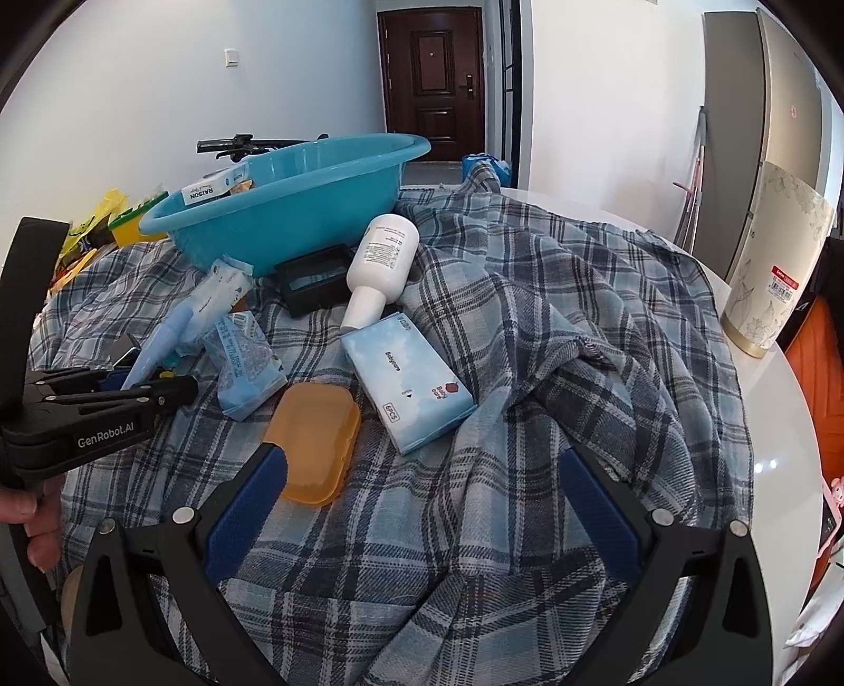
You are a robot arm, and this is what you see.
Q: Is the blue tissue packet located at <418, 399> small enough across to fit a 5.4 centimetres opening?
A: Yes.
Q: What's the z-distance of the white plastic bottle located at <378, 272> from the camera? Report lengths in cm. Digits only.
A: 20.0
